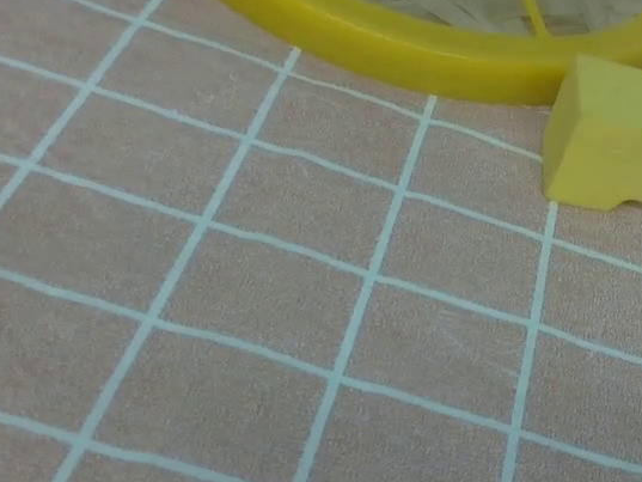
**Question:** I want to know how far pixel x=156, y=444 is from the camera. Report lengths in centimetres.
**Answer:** The camera is 25.0 cm from pixel x=156, y=444.

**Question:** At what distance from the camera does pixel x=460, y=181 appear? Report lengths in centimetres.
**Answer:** Looks like 34.6 cm.

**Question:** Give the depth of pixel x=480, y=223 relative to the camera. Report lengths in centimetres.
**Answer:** I'd estimate 33.3 cm.

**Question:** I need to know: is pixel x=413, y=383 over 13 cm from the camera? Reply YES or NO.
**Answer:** YES

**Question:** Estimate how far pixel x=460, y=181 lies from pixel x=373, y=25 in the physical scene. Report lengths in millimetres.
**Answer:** The distance is about 63 mm.

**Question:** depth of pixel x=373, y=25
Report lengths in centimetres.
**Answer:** The depth is 36.9 cm.

